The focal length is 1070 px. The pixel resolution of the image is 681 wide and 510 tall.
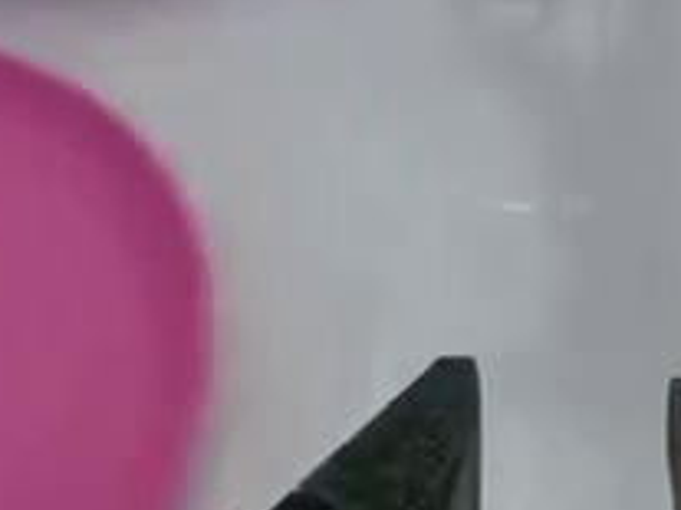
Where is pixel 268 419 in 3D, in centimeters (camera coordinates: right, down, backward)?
(-1.7, 4.0, -26.7)

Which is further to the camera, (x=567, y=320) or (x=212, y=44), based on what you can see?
(x=212, y=44)

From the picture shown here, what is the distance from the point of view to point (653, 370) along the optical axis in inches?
10.92

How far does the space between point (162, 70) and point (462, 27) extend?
0.098 m

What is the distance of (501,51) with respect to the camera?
0.345 m

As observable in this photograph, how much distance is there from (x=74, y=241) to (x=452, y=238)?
0.333 ft

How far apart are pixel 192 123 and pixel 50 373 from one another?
0.307 ft

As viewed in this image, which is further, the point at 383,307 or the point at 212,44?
the point at 212,44

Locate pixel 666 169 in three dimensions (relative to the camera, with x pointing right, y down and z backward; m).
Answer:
(0.100, -0.026, -0.318)

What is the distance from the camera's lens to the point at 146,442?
244mm

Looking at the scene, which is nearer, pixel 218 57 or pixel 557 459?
pixel 557 459

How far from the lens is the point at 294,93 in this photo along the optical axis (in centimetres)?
33.0

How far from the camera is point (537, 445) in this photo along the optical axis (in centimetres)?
26.4

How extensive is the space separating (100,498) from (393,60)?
0.168 m

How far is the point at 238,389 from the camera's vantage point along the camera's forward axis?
0.272 meters

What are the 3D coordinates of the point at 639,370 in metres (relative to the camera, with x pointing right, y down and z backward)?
(0.080, 0.031, -0.277)

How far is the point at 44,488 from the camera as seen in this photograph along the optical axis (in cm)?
24.4

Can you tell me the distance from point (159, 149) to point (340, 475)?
24.7cm

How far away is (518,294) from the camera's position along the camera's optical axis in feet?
0.953

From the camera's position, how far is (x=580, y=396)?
272mm

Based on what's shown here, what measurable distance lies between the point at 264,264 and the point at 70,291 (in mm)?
51
